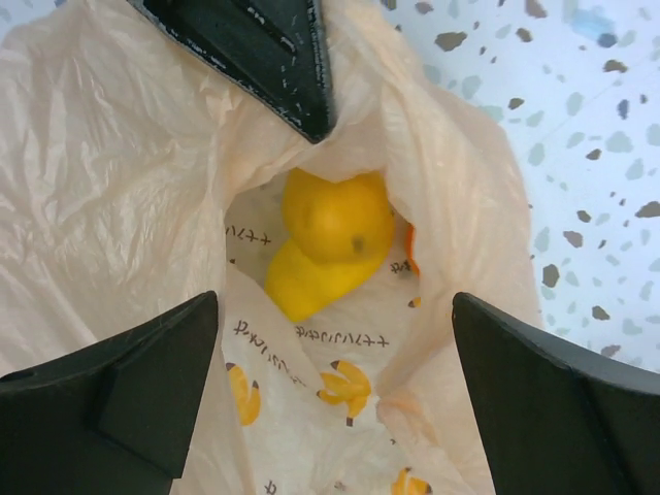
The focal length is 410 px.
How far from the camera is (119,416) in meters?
0.08

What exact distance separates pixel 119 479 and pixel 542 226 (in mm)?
356

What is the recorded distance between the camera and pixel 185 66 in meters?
0.17

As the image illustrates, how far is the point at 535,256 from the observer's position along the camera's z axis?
1.167 feet

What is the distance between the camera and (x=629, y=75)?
1.081 ft

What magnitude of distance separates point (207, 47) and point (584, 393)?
155 mm

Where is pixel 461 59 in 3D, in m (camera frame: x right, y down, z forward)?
(0.099, -0.156, 0.323)

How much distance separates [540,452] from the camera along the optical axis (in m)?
0.09

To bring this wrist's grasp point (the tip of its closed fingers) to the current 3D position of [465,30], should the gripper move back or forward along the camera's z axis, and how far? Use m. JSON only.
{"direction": "forward", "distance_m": 0.170}

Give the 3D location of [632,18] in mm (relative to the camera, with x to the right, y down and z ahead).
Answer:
(236, -189, 322)

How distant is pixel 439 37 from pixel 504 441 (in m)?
0.31

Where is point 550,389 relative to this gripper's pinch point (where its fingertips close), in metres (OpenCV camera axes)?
(0.044, 0.010, -0.068)

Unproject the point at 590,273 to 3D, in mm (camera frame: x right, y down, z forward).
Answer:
(226, 18, 361)

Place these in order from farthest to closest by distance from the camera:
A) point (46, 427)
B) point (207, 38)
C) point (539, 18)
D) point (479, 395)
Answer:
point (539, 18), point (207, 38), point (479, 395), point (46, 427)

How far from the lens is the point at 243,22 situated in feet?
0.47

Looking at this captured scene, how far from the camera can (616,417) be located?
6.2 cm

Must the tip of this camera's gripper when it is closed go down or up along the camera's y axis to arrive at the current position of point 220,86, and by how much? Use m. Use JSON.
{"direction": "up", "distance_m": 0.087}

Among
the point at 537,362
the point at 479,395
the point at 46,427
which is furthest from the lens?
the point at 479,395

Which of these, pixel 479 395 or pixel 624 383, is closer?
pixel 624 383

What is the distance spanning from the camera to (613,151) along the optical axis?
0.34 m

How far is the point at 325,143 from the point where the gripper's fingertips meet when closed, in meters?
0.07

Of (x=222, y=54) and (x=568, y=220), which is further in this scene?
(x=568, y=220)

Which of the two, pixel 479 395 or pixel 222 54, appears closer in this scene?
pixel 479 395

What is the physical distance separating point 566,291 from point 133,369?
1.220 ft

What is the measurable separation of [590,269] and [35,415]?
1.327 feet

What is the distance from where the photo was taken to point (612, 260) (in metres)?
0.36
